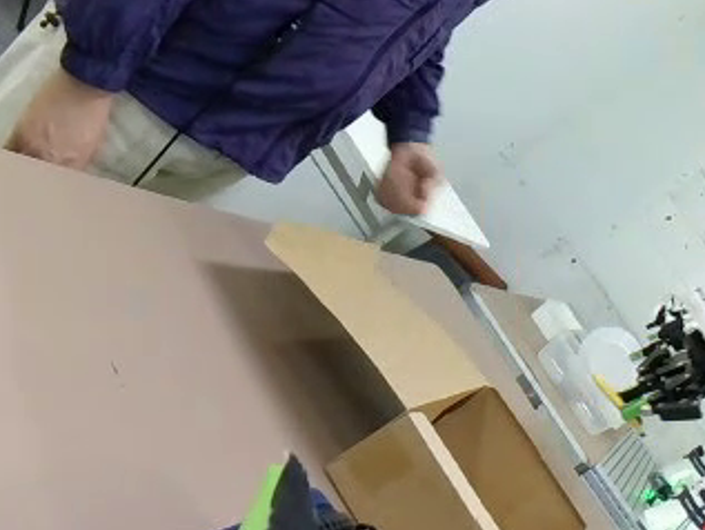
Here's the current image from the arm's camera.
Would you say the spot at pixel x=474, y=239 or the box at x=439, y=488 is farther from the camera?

The spot at pixel x=474, y=239.

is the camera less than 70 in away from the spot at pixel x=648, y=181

No.

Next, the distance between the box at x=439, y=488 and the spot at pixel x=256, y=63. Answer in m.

About 0.408 m.

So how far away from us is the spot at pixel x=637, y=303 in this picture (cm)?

About 337.9 cm.

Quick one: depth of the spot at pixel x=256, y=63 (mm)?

About 727 mm.

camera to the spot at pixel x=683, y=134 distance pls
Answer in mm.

About 3327 mm.

